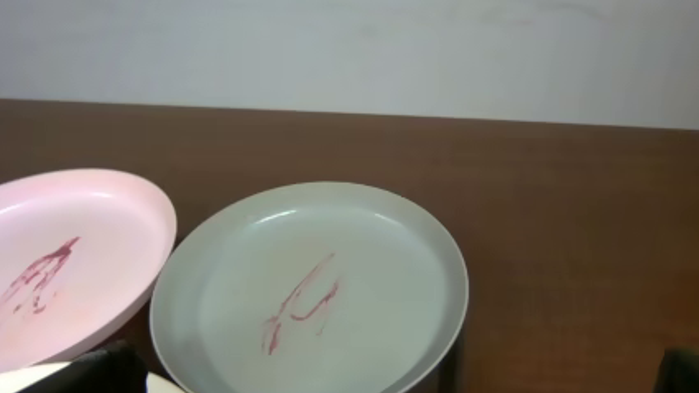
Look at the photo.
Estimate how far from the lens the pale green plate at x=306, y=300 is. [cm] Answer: About 34.2 cm.
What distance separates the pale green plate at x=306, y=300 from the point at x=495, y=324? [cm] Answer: About 12.0 cm.
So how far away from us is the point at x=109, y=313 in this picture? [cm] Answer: About 34.3 cm.
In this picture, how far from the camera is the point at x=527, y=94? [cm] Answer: About 59.2 cm.
